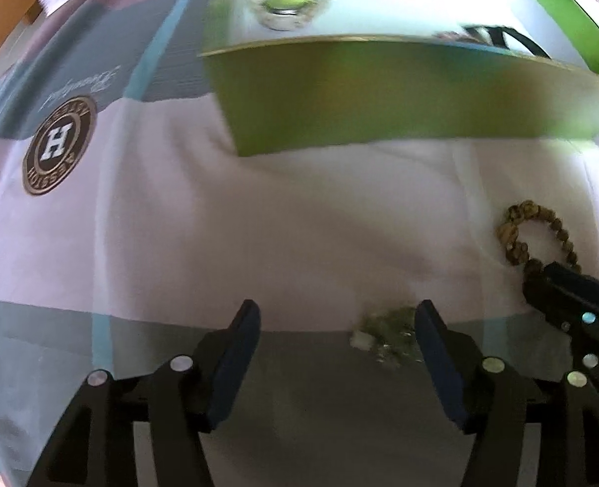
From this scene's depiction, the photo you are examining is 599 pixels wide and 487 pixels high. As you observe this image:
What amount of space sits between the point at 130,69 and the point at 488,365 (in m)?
0.27

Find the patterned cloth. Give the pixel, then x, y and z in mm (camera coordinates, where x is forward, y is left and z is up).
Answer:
(148,229), at (146, 80, 6)

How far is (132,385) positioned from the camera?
0.08 metres

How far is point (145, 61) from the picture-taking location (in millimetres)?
178

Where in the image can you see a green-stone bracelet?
[286, 6]

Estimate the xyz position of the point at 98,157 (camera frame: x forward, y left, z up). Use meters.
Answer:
(0.158, 0.130, 0.051)

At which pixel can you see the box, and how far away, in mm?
(412, 116), 131 mm

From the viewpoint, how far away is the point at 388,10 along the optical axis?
0.601ft

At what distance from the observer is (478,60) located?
3.55 inches

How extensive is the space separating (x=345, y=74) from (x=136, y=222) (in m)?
0.13

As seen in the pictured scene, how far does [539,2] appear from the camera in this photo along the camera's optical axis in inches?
5.78

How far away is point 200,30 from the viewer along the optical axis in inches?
7.20

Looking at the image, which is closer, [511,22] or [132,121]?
[132,121]

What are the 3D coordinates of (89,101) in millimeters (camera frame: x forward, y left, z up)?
(172, 164, 102)

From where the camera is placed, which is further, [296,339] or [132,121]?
[132,121]

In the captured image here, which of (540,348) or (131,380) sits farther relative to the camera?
(540,348)

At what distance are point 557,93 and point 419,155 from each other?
0.297 ft

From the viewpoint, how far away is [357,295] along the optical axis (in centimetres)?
13.5

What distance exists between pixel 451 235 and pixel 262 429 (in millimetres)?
132

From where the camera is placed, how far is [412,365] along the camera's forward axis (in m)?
0.13
